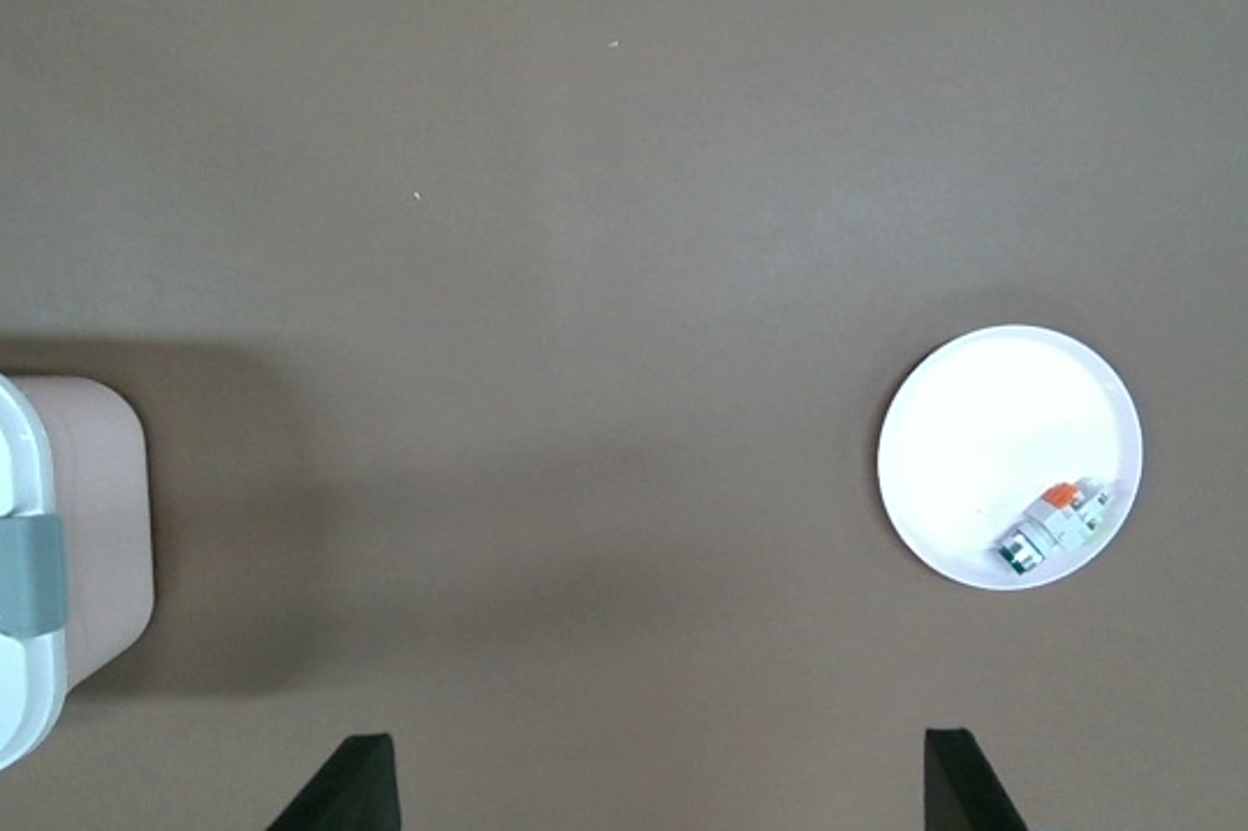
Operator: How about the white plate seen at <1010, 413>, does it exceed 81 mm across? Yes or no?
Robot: Yes.
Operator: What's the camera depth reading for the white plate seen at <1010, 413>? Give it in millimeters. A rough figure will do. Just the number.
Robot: 629
